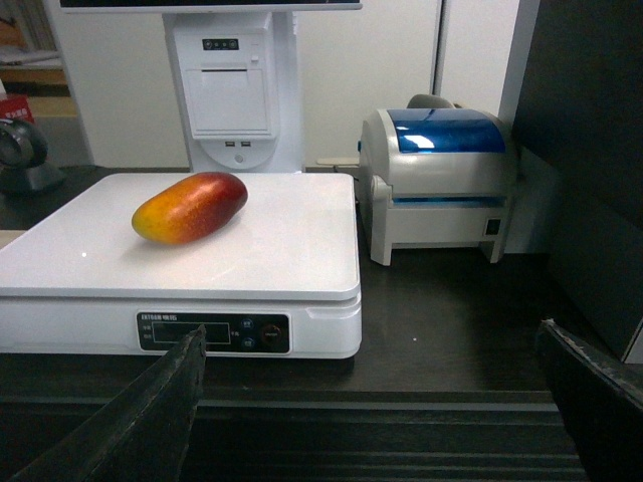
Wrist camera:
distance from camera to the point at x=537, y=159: 19 in
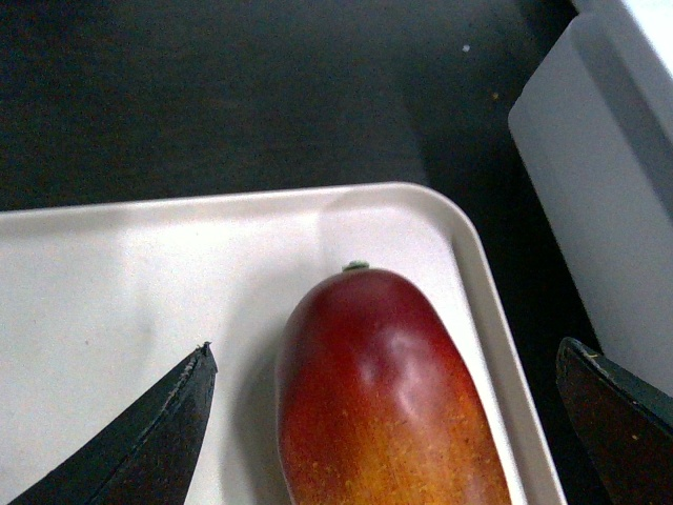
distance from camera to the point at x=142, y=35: 9 in
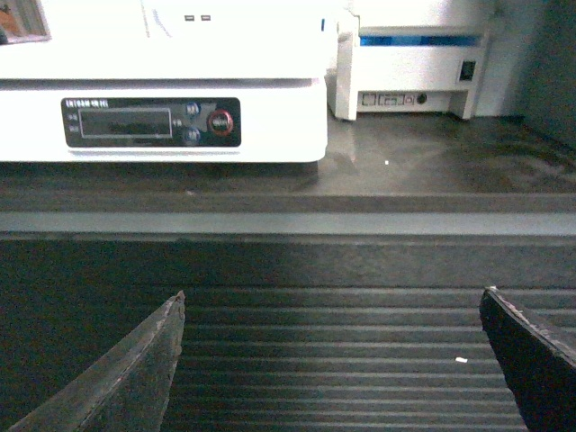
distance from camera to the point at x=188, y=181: 12 in
